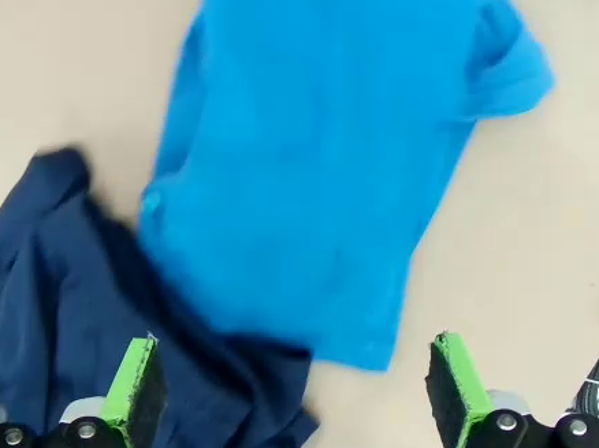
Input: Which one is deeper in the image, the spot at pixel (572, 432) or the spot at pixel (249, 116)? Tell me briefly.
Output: The spot at pixel (249, 116).
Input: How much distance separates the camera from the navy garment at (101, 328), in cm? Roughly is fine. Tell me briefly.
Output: Looks like 30 centimetres.
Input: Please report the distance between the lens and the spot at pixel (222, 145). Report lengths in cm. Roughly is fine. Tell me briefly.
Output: Somewhere near 28 centimetres.
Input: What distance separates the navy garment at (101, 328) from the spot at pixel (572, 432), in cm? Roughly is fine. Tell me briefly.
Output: About 28 centimetres, straight-line.
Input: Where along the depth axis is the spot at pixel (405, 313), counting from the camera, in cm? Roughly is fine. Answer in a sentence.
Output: The camera is 35 centimetres from the spot at pixel (405, 313).
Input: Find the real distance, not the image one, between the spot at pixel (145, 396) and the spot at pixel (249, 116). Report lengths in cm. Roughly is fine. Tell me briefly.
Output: Around 19 centimetres.
